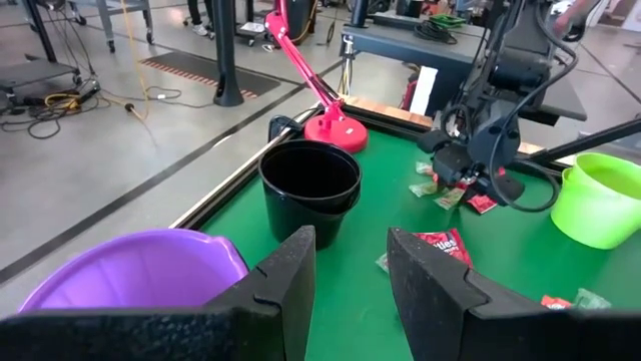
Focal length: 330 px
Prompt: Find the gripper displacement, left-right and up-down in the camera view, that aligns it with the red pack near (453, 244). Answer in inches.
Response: Right 7.5 inches, down 8.0 inches.

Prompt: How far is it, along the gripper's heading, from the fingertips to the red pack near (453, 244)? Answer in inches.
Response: 13.5 inches.

